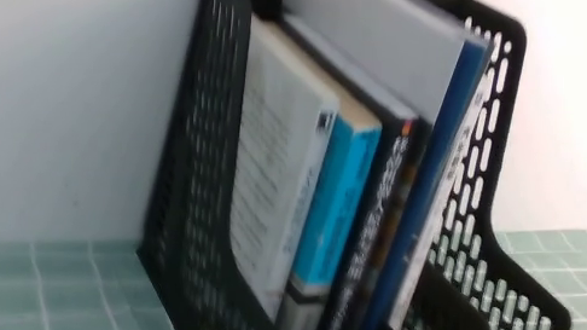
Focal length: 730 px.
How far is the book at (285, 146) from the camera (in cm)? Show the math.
Real size: about 15.9 cm
Endpoints: (266, 312), (296, 54)
Size in pixels = sqrt((296 - 266)^2 + (312 - 54)^2) = 260 px
Distance from the camera = focal length * real size / size in pixels = 730 * 15.9 / 260 = 44.6 cm
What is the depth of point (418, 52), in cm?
40.0
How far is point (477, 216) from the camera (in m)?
0.625
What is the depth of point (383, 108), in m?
0.399
